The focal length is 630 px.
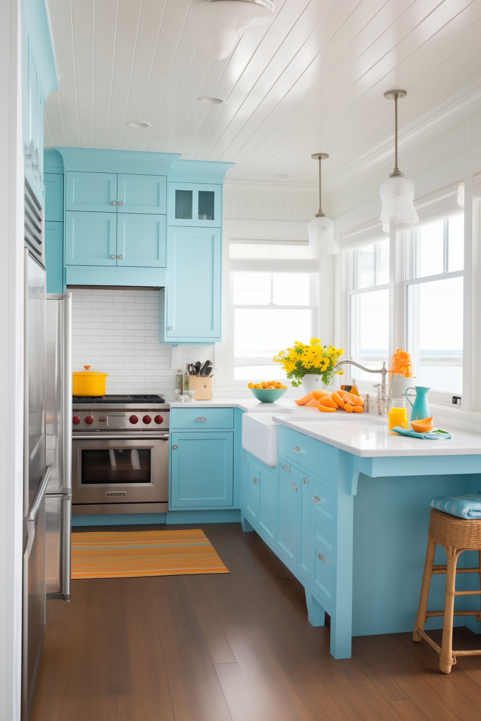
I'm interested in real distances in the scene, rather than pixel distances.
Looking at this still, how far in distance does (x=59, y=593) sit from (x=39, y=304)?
153cm

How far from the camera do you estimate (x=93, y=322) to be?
5188mm

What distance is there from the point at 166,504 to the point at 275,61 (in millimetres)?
3178

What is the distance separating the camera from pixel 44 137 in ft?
14.2

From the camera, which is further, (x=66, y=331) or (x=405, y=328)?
(x=405, y=328)

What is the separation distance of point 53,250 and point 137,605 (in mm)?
2677

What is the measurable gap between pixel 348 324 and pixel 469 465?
9.19ft

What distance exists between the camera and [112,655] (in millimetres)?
2721

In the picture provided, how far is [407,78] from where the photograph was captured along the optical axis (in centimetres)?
320

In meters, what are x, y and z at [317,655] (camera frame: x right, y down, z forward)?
(0.34, 1.28, 2.71)

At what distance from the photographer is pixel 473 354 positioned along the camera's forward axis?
3.46 m

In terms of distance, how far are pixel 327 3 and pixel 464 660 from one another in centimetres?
281

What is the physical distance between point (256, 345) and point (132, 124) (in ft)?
7.30

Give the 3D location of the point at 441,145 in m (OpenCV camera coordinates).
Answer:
(1.22, -1.31, 3.80)

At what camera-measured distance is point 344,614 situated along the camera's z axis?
2676mm

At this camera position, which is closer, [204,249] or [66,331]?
[66,331]

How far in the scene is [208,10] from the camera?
223 centimetres

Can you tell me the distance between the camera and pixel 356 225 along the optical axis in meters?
4.99

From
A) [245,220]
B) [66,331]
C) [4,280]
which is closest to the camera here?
[4,280]

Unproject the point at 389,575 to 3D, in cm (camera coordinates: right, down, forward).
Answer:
(70, 100, 291)

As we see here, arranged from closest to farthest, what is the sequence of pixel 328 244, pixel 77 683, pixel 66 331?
pixel 77 683 → pixel 66 331 → pixel 328 244

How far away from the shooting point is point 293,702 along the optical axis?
236 cm

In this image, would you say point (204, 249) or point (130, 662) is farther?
point (204, 249)
